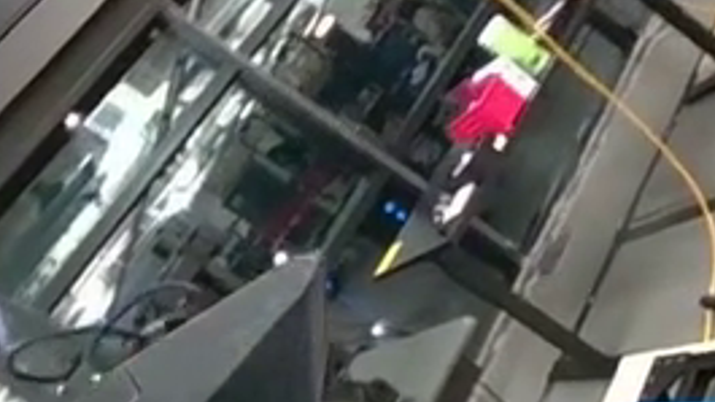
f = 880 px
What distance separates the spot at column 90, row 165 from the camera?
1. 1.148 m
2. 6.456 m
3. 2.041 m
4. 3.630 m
4.
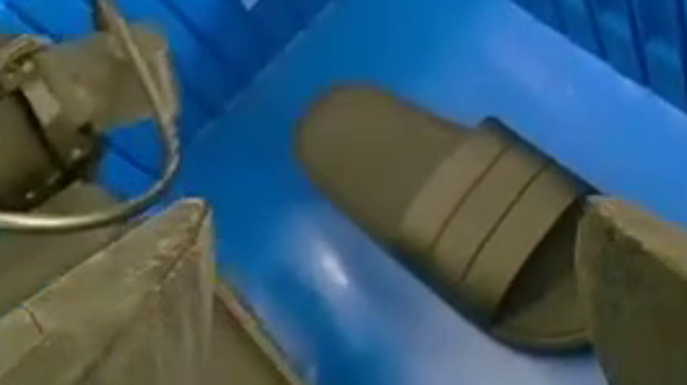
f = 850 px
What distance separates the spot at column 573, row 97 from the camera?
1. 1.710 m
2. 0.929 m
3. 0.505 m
3.
